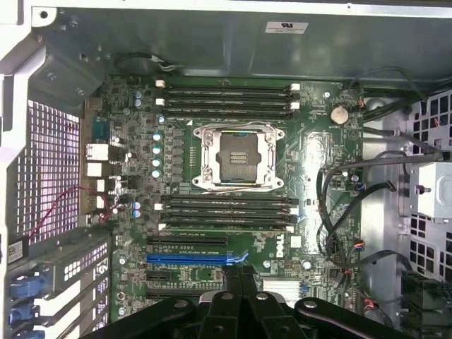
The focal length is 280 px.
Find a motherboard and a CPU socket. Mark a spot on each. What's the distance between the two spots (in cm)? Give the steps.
Motherboard: at (215, 183), depth ≈ 31.7 cm
CPU socket: at (237, 151), depth ≈ 31.8 cm
Gap across the image ≈ 4.5 cm
Depth gap = 31.8 - 31.7 = 0.1 cm
Total distance = sqrt(gap across the image^2 + depth gap^2) = sqrt(4.5^2 + 0.1^2) = 4.5 cm
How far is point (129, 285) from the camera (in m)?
0.321
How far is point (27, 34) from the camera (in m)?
0.172
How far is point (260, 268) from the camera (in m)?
0.321
